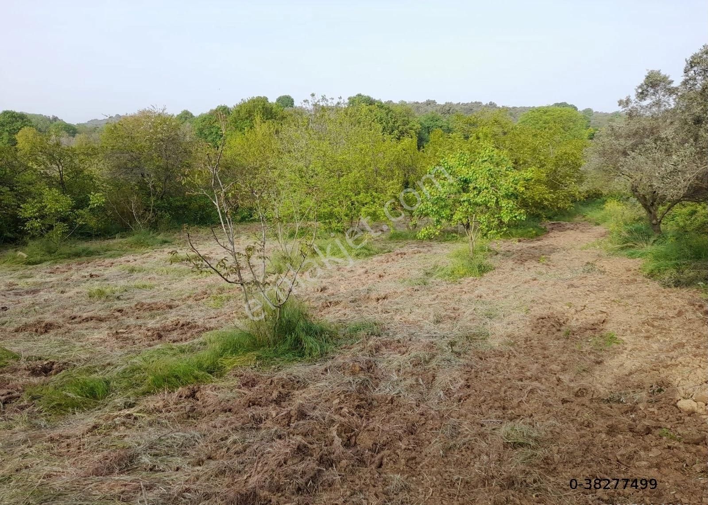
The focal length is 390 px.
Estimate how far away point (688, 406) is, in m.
3.086
